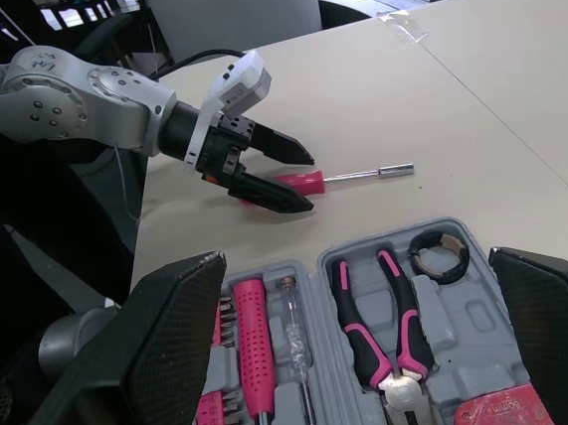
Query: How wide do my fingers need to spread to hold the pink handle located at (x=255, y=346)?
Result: 2.1 cm
